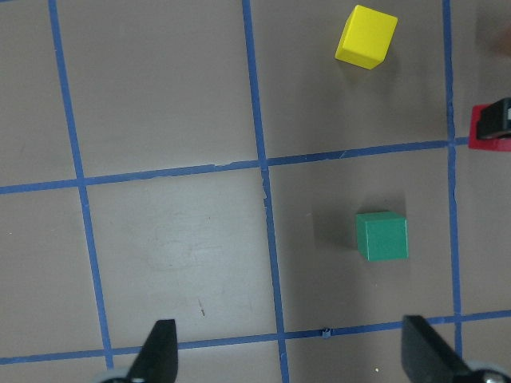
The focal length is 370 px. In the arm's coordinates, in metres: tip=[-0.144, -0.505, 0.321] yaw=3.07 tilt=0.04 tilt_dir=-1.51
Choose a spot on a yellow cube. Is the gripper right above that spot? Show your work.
Yellow cube: pixel (368, 32)
Spot straight below the gripper: (270, 217)
Offset right in the image: about 0.110 m
Offset up in the image: about 0.212 m
Image right, in the arm's axes = (cos(yaw), sin(yaw)) = (cos(3.07), sin(3.07)) = (-0.997, 0.072)
Image up, in the arm's axes = (-sin(yaw), cos(yaw)) = (-0.072, -0.997)
Move = offset right * image right + offset up * image up = 0.110 * (-0.997, 0.072) + 0.212 * (-0.072, -0.997) = (-0.125, -0.203) m
Goal = tip + move = (-0.144, -0.505) + (-0.125, -0.203) = (-0.269, -0.708) m
Distance to move = sqrt((-0.125)^2 + (-0.203)^2) = 0.238 m
Lined up (within 0.02 m)? 0.238 >= 0.02, so no
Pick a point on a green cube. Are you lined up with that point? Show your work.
Green cube: pixel (382, 237)
Spot straight below the gripper: (270, 217)
Offset right in the image: about 0.130 m
Offset up in the image: about -0.019 m
Image right, in the arm's axes = (cos(yaw), sin(yaw)) = (cos(3.07), sin(3.07)) = (-0.997, 0.072)
Image up, in the arm's axes = (-sin(yaw), cos(yaw)) = (-0.072, -0.997)
Move = offset right * image right + offset up * image up = 0.130 * (-0.997, 0.072) + (-0.019) * (-0.072, -0.997) = (-0.128, 0.028) m
Goal = tip + move = (-0.144, -0.505) + (-0.128, 0.028) = (-0.272, -0.477) m
Distance to move = sqrt((-0.128)^2 + 0.028^2) = 0.131 m
Lined up (within 0.02 m)? 0.131 >= 0.02, so no
